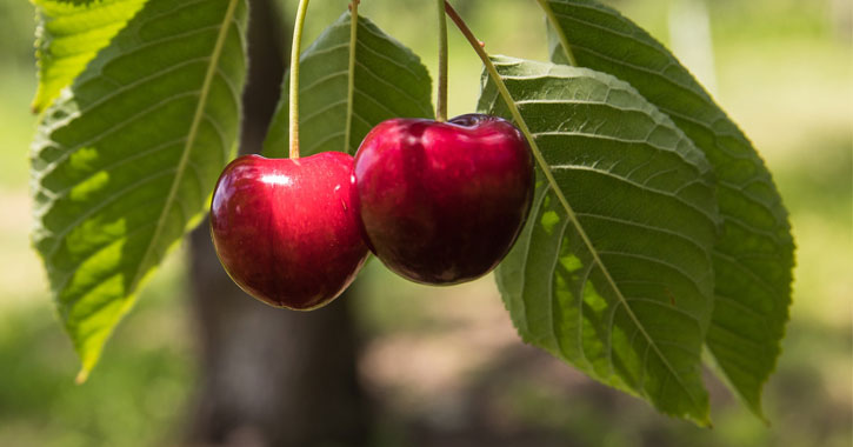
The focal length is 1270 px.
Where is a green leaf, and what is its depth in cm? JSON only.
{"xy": [611, 234], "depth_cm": 20.4}
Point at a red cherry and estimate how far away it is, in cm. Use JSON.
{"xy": [444, 194], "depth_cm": 17.3}
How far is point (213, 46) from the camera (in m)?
0.222
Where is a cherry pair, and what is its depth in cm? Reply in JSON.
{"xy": [375, 208], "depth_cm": 17.5}
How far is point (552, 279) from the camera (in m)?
0.210
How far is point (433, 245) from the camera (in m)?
0.173
